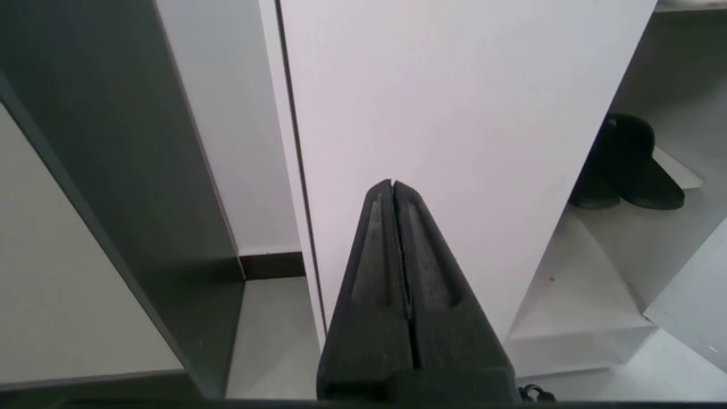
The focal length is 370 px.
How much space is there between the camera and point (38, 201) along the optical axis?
1.068ft

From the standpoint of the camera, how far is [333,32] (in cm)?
25.0

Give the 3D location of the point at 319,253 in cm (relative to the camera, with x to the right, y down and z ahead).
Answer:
(-4.1, 4.5, 38.7)

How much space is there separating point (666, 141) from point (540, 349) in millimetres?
369

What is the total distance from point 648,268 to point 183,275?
0.688 metres

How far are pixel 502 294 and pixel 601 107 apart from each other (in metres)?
0.249

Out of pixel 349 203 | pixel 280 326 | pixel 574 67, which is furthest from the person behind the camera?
pixel 280 326

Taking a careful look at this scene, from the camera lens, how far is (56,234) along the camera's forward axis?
1.153ft

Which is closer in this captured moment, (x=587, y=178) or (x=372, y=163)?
(x=372, y=163)

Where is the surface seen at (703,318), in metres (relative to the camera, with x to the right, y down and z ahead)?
(0.460, 0.145, 0.494)

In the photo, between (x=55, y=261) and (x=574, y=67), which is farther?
(x=55, y=261)

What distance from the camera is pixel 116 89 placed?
388 mm

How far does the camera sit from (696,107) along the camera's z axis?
1.562ft

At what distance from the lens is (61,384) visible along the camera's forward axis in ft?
1.753

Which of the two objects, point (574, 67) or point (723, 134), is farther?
point (723, 134)

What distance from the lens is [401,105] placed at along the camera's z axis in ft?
0.943

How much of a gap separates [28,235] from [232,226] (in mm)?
392

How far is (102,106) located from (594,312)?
710 millimetres

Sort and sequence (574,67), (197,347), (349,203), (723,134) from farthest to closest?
(197,347) > (723,134) > (349,203) > (574,67)

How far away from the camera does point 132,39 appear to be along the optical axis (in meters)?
0.423

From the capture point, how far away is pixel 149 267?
43.6 centimetres

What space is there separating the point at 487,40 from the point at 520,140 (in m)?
0.094

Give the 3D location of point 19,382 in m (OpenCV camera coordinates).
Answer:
(-0.475, 0.241, 0.526)
